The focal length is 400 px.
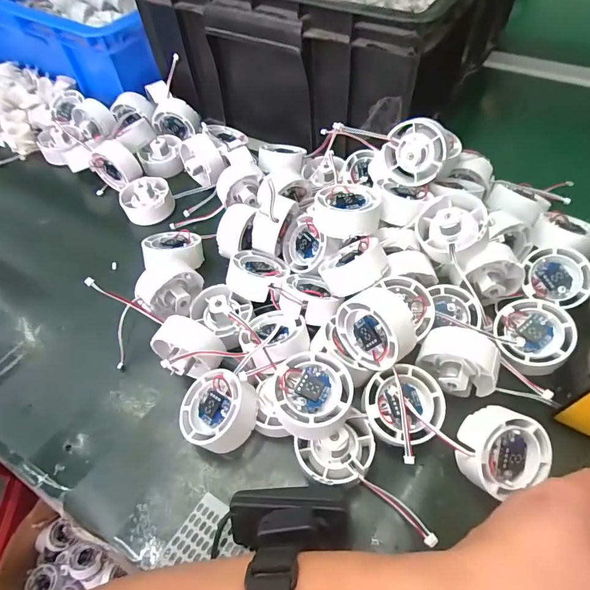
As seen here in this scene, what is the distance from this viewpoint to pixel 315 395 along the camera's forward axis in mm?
267

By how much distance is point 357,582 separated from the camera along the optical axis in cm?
18.6

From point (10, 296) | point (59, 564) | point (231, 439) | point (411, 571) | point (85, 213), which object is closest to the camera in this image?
point (411, 571)

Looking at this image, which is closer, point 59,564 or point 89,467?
point 89,467

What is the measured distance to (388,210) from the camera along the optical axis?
1.143 ft

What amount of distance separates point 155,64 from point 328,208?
1.194ft

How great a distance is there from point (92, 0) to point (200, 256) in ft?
1.825

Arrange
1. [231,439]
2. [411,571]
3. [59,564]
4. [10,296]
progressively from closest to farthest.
[411,571] < [231,439] < [10,296] < [59,564]

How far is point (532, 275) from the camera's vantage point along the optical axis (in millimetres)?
340

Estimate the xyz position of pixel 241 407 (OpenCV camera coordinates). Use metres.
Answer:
(-0.037, 0.077, 0.275)

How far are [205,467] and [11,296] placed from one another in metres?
0.279

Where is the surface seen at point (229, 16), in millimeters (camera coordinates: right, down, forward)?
(-65, -277, 401)

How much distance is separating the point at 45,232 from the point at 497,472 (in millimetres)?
503

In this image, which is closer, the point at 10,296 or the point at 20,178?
the point at 10,296

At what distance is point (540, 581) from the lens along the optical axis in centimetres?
17.8

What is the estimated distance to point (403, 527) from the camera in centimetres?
25.9

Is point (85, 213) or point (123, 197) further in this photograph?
point (85, 213)

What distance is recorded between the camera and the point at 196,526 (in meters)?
0.269

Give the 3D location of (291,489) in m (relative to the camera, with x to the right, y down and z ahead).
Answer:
(-0.003, 0.138, 0.285)

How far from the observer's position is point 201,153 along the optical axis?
0.449 meters

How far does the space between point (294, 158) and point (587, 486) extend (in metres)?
0.374

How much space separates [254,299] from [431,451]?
18.2 centimetres

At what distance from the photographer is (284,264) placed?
1.235 ft
